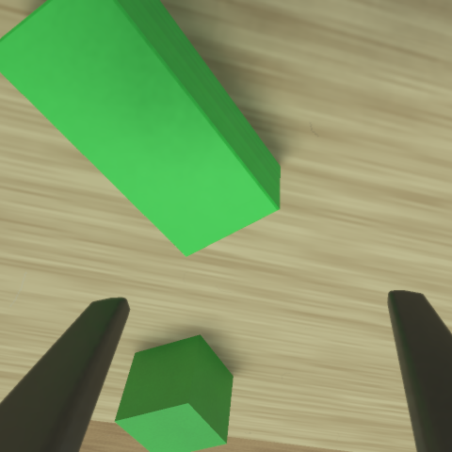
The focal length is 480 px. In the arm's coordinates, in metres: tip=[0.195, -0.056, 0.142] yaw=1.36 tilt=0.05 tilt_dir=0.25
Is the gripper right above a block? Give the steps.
Block: at (144, 114)
Spot straight below the gripper: (267, 134)
Error right in the image ≈ -0.028 m
Error up in the image ≈ 0.019 m
Image right, in the arm's axes = (cos(yaw), sin(yaw)) = (cos(1.36), sin(1.36)) = (0.209, 0.978)
Image up, in the arm's axes = (-sin(yaw), cos(yaw)) = (-0.978, 0.209)
Move = error right × image right + error up × image up = -0.028 × (0.209, 0.978) + 0.019 × (-0.978, 0.209) = (-0.024, -0.023) m
New position = tip + move = (0.195, -0.056) + (-0.024, -0.023) = (0.171, -0.079) m
Distance to move = √((-0.024)² + (-0.023)²) = 0.033 m
Lined up (within 0.02 m)? 0.033 ≥ 0.02, so no
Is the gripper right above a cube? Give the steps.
Cube: at (177, 397)
Spot straight below the gripper: (267, 134)
Error right in the image ≈ -0.040 m
Error up in the image ≈ -0.091 m
Image right, in the arm's axes = (cos(yaw), sin(yaw)) = (cos(1.36), sin(1.36)) = (0.209, 0.978)
Image up, in the arm's axes = (-sin(yaw), cos(yaw)) = (-0.978, 0.209)
Move = error right × image right + error up × image up = -0.040 × (0.209, 0.978) + (-0.091) × (-0.978, 0.209) = (0.081, -0.058) m
New position = tip + move = (0.195, -0.056) + (0.081, -0.058) = (0.276, -0.114) m
Distance to move = √(0.081² + (-0.058)²) = 0.100 m
Lined up (within 0.02 m)? 0.100 ≥ 0.02, so no
